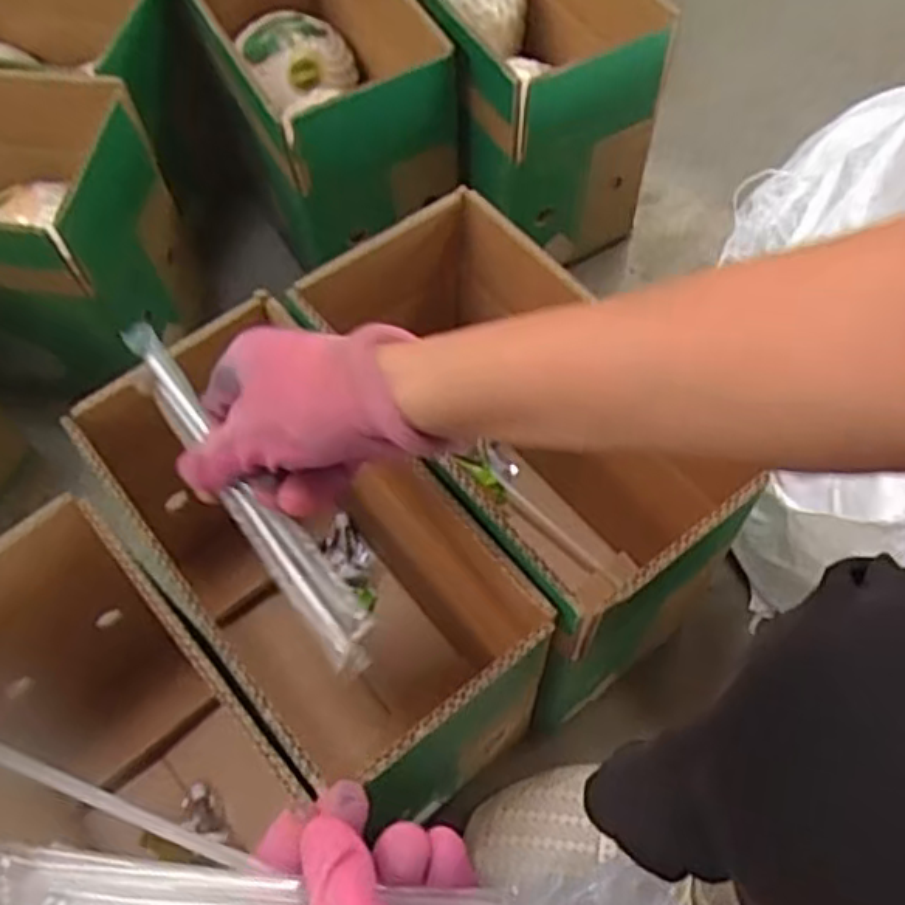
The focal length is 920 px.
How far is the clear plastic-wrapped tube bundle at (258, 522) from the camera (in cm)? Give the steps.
Edges: (127, 329), (367, 662)
True span ≈ 19.4 cm
Apparent span = √((367 − 127)² + (662 − 329)²) = 410 px
Distance from the camera = focal length × true span / apparent span = 920 × 19.4 / 410 = 43.5 cm
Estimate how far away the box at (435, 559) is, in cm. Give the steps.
Edges: (172, 348), (486, 766)
True span ≈ 33.3 cm
Apparent span = √((486 − 172)² + (766 − 348)²) = 523 px
Distance from the camera = focal length × true span / apparent span = 920 × 33.3 / 523 = 58.6 cm
